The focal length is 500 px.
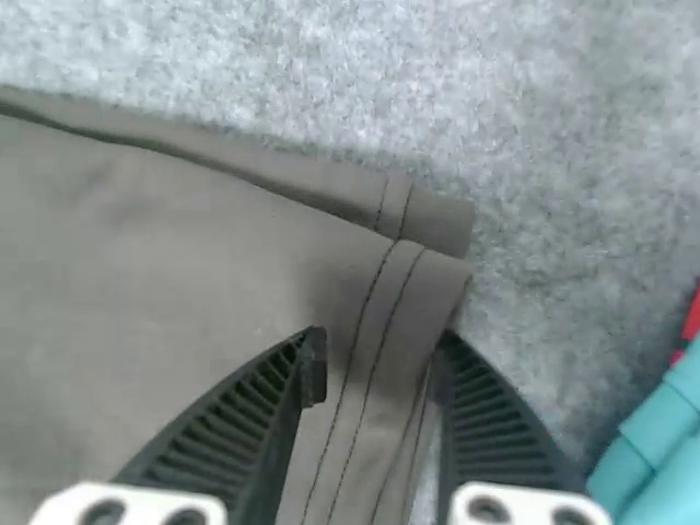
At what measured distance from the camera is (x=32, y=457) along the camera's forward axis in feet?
0.518

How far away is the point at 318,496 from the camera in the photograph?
15.6cm

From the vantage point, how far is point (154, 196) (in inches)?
5.72

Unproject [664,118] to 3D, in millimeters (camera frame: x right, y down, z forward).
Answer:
(100, -44, 157)

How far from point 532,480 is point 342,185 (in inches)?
3.91

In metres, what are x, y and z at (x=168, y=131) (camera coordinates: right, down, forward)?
(-0.055, -0.040, 0.155)

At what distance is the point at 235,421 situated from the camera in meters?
0.097

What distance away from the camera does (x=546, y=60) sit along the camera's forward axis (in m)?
0.154

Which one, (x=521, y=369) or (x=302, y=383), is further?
(x=521, y=369)

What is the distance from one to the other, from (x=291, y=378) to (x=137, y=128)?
95 mm

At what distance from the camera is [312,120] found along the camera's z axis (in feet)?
0.514

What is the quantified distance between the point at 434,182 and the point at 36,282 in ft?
0.414

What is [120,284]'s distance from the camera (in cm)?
15.0

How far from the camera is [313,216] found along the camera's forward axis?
5.63 inches

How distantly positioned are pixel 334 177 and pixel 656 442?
124 mm
